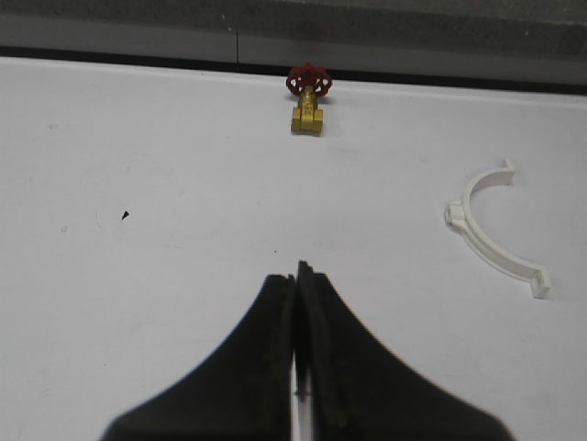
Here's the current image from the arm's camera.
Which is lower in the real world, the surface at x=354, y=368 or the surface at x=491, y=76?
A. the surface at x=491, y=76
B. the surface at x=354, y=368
A. the surface at x=491, y=76
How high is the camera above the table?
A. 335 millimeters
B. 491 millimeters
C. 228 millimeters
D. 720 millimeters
A. 335 millimeters
